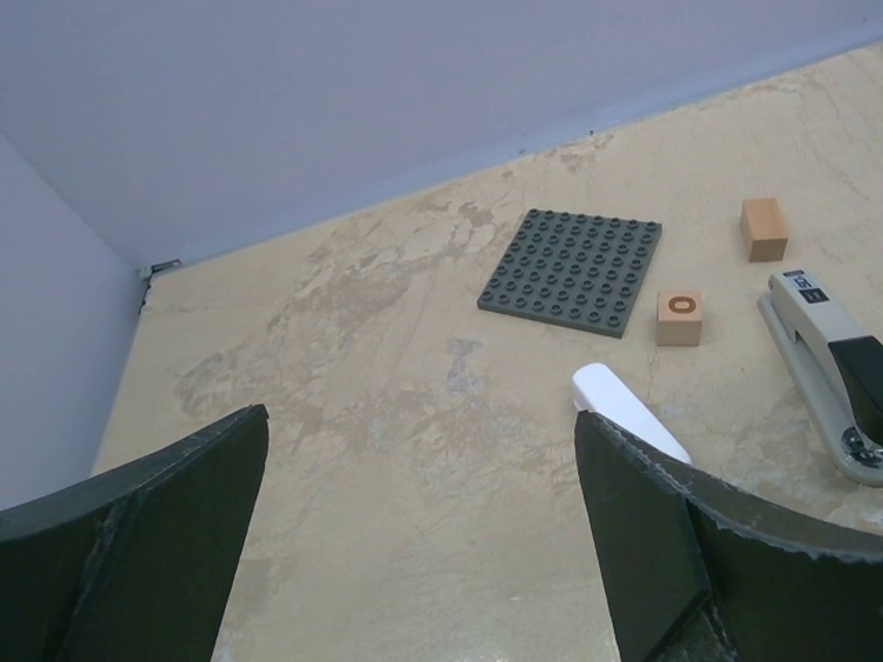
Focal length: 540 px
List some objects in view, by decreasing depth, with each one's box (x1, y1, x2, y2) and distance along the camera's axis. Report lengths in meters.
dark gray studded baseplate: [477, 210, 662, 338]; 0.466 m
small wooden block: [741, 197, 788, 262]; 0.424 m
small wooden block: [657, 291, 702, 346]; 0.390 m
white plastic block: [573, 363, 691, 463]; 0.355 m
gray stapler: [759, 270, 883, 487]; 0.315 m

